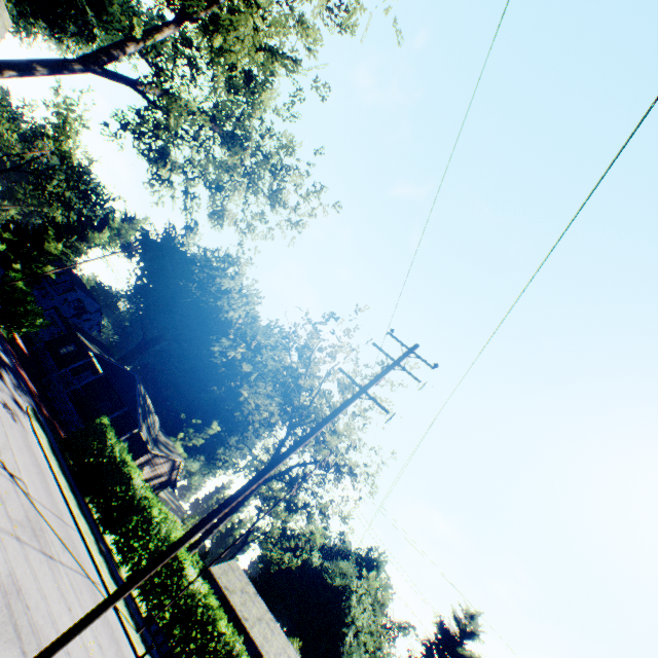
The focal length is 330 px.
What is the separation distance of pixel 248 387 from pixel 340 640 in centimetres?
4032

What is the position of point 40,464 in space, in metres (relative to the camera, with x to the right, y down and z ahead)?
(-13.63, 6.39, 15.55)

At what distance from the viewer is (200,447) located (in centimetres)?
7038

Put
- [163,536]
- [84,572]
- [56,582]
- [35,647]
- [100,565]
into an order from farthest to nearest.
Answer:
[163,536], [100,565], [84,572], [56,582], [35,647]

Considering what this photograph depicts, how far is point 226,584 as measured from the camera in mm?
28891

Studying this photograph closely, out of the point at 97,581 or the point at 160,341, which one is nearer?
the point at 97,581

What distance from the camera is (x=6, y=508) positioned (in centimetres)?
982

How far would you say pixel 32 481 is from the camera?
1314 centimetres

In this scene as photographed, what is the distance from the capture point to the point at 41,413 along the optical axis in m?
22.2

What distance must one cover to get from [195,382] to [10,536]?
5128 cm

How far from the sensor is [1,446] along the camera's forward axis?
40.0 ft

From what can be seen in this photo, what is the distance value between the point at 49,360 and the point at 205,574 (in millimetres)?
41454

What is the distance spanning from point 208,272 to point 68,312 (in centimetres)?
2425

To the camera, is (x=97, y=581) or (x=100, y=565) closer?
(x=97, y=581)

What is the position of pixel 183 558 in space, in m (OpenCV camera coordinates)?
(-8.03, 12.68, 18.16)

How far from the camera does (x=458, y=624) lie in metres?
40.2

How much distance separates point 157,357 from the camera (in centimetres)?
5903

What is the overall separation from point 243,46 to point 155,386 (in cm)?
6174

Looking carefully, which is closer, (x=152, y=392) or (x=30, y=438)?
(x=30, y=438)

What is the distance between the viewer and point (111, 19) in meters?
34.0

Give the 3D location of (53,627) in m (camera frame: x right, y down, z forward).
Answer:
(-7.09, 7.70, 8.48)

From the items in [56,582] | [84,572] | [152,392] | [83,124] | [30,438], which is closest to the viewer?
[56,582]

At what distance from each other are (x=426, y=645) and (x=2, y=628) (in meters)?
47.6
